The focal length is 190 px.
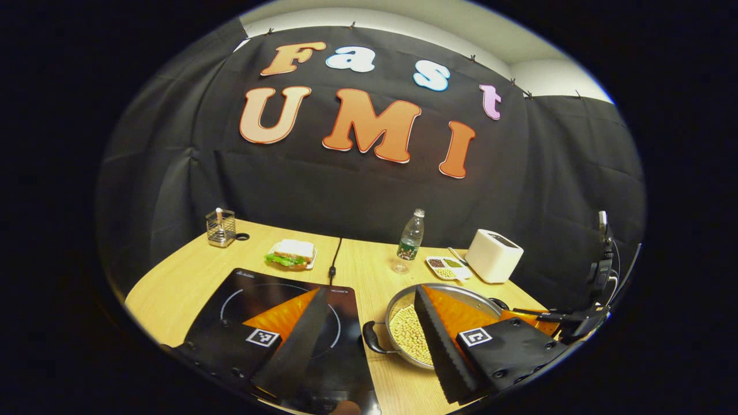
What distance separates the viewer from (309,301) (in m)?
0.111

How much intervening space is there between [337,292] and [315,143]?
58.7 centimetres

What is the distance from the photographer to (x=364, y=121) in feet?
2.124

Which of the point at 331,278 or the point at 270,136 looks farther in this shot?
the point at 270,136

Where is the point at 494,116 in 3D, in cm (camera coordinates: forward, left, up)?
(69.2, -67.6, 56.5)

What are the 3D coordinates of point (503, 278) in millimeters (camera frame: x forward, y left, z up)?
(466, -467, -271)

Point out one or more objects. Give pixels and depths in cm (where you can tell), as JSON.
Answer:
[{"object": "cooktop", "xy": [242, 288], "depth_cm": 26.4}, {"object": "black cable", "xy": [332, 272]}, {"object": "pot", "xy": [398, 300]}]

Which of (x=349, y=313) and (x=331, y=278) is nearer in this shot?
(x=349, y=313)

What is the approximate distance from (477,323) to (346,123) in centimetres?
74.5

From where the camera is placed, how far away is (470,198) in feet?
2.619

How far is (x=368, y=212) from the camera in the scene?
2.470ft

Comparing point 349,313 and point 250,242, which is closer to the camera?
point 349,313

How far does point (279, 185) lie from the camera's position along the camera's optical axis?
67.2 cm

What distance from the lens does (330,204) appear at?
0.724 meters

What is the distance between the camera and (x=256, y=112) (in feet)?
1.891

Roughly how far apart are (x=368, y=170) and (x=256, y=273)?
21.91 inches

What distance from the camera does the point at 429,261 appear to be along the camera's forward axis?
0.593m

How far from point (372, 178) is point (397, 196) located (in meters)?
0.137
